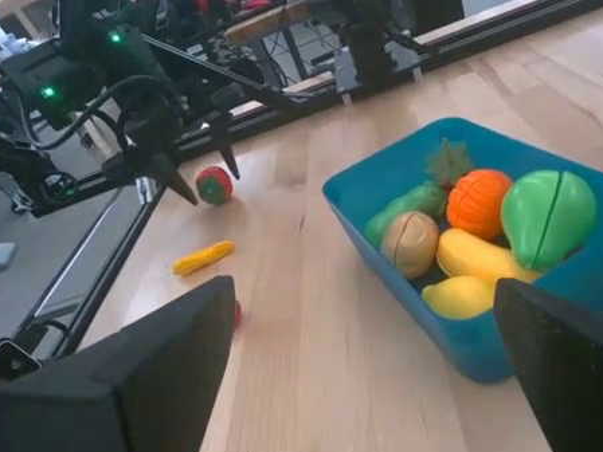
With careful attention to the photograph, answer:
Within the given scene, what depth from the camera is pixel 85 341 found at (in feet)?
1.465

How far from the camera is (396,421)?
0.802ft

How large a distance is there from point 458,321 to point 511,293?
11.0cm

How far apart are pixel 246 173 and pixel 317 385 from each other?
15.22 inches

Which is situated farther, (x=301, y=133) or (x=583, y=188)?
(x=301, y=133)

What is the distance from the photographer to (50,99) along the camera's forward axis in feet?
1.443

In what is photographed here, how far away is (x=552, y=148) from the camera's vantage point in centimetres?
38.3

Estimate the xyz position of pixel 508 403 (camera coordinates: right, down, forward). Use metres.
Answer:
(0.111, 0.095, 0.226)

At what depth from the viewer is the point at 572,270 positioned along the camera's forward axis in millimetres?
202

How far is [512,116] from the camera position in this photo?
45.3 cm

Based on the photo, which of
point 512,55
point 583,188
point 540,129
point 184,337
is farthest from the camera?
point 512,55

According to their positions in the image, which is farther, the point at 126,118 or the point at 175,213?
the point at 175,213

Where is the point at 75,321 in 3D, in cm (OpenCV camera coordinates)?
(-23.6, 10.0, 47.5)

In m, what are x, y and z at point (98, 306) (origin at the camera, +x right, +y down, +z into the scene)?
(-0.223, 0.089, 0.498)

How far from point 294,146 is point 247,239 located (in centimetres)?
20.4

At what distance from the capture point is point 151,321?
7.8cm

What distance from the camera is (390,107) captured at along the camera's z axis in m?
0.599

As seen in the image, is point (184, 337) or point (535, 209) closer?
point (184, 337)

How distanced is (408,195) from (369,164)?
40 mm

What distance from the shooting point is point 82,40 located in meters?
0.440

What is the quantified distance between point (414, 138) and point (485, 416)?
0.713ft

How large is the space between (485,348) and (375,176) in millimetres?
182

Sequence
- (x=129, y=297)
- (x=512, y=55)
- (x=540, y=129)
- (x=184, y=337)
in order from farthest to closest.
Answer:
1. (x=512, y=55)
2. (x=129, y=297)
3. (x=540, y=129)
4. (x=184, y=337)
